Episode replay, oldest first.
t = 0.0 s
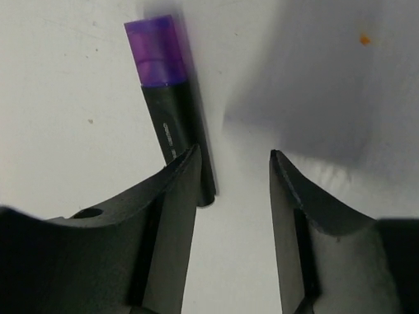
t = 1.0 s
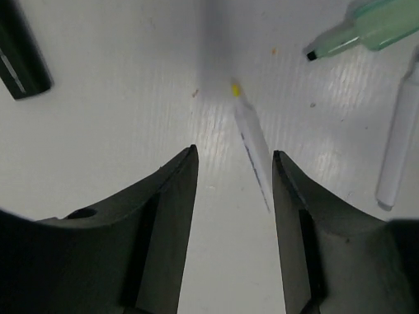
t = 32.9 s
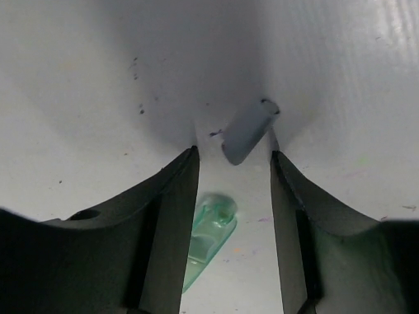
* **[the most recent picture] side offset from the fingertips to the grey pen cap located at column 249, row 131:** right by 7 mm
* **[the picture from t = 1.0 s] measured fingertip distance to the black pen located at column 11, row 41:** 149 mm
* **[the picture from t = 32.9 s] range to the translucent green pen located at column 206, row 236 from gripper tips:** 51 mm
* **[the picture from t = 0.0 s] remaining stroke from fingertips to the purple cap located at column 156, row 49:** 41 mm
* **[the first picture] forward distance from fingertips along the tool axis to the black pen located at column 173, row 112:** 24 mm
